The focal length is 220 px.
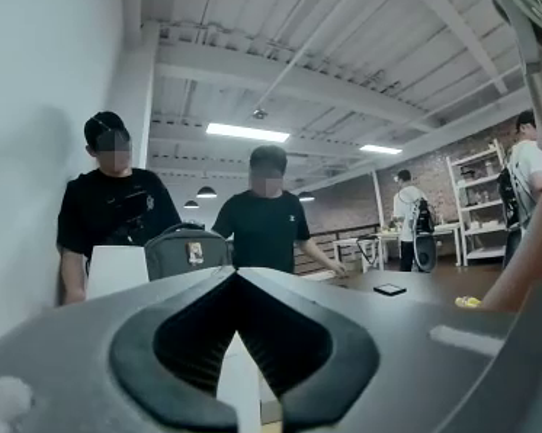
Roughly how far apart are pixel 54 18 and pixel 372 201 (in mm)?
5816

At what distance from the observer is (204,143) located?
4.097 meters

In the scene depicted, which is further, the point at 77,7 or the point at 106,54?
the point at 106,54

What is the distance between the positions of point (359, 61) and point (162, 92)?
2.782 metres

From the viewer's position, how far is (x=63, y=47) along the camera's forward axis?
391 mm

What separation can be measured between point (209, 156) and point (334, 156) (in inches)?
114.78

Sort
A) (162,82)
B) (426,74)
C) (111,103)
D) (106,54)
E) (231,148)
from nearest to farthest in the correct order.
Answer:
(106,54) → (111,103) → (162,82) → (426,74) → (231,148)

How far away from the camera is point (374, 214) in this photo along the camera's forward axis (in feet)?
17.055

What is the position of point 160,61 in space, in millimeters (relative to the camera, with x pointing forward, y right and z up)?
(1568, -1026, 1453)

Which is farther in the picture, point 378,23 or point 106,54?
point 378,23

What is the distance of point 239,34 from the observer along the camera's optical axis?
5.653 feet

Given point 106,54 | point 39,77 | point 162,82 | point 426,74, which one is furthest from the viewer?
point 426,74

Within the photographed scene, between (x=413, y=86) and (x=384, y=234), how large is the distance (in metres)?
3.276

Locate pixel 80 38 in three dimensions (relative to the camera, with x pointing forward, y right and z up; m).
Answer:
(0.487, -0.758, 0.693)

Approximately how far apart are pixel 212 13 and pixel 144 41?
2.312 ft

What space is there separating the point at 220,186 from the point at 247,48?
11.937ft

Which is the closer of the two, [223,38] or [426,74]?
[223,38]

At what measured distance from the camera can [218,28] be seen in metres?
1.604

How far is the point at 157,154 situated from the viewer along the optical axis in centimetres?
432.4

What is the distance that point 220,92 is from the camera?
8.962 feet

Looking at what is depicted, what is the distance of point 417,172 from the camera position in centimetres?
497.5

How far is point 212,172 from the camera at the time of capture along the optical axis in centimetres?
478.8

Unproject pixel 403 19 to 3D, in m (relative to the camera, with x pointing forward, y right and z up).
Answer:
(1.639, 1.545, 1.971)
